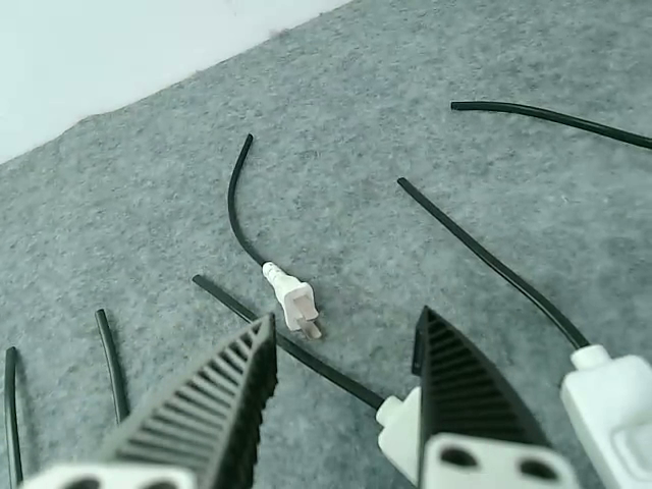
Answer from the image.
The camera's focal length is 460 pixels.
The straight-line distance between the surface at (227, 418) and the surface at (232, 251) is 17.8 centimeters.
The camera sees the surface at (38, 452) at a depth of 22.1 centimeters.
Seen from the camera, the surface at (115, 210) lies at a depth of 31.7 centimeters.
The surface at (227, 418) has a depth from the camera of 8.7 centimeters.
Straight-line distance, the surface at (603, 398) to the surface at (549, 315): 3.8 centimeters.
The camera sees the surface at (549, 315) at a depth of 18.1 centimeters.
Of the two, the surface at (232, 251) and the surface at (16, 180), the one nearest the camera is the surface at (232, 251).
